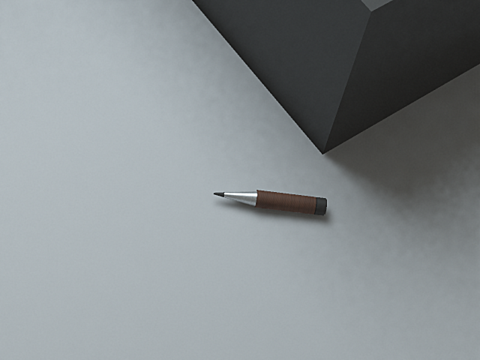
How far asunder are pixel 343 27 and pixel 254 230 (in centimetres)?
20.9

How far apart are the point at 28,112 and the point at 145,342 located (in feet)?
0.837

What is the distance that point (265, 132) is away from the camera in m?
1.342

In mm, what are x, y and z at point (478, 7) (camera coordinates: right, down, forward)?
(218, -158, 1295)

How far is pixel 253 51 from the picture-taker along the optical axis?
1355mm

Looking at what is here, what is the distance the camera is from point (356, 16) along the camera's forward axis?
1.173 meters

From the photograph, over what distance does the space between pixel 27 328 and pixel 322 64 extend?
34.6 cm

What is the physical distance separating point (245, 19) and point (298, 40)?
3.31 inches

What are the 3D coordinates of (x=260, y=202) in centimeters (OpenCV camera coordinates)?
(1.9, 2.1, 128.6)

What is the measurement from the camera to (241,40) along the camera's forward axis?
4.474ft

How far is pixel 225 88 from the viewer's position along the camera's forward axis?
136.1 cm

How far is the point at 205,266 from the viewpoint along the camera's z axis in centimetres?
125.9

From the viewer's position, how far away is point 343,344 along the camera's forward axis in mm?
1237

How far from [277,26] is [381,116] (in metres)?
0.144

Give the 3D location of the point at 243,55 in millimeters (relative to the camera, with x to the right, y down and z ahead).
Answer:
(3, -121, 1375)

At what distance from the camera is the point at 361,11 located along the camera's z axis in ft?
3.816

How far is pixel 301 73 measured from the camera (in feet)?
4.250

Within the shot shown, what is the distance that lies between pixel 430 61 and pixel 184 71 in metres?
0.235
